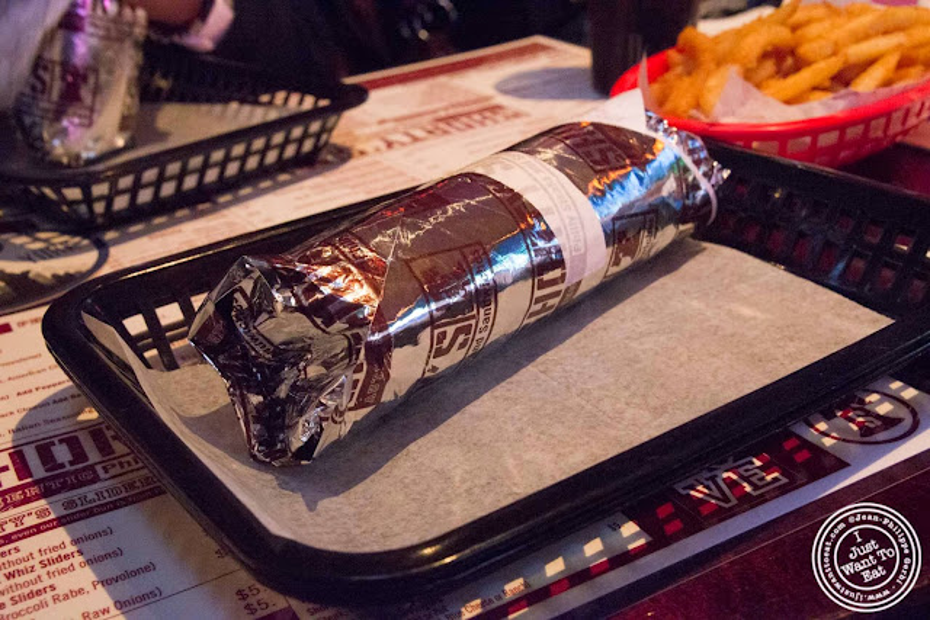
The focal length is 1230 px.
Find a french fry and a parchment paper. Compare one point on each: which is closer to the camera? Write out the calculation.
French fry: at (804, 79), depth ~ 69.2 cm
Parchment paper: at (528, 402), depth ~ 51.5 cm
Depths: 51.5 < 69.2
Closer: parchment paper
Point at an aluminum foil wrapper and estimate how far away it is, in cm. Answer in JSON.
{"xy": [443, 279], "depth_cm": 49.2}
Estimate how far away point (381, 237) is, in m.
0.499
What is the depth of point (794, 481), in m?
0.466
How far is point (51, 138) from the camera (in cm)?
73.7
